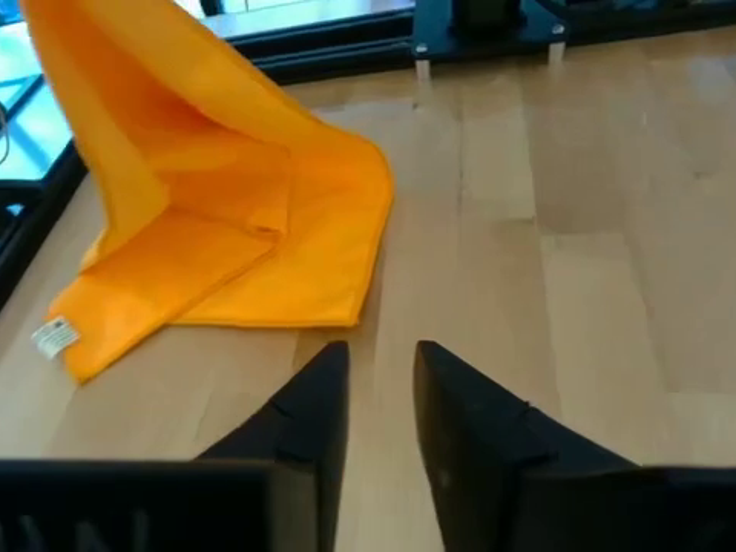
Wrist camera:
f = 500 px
Query: Between the orange cloth at (246, 189) and the image centre, which has the larger pixel x-coordinate, the object or the centre?
Result: the centre
Query: If this photo were placed immediately to the left of another photo, would the white tag at (54, 336) be closer to the join than to this photo's outer edge?
Result: no
Query: Of the gripper's right or left sides in the wrist camera view, which one has the white tag at (54, 336)?
Result: left
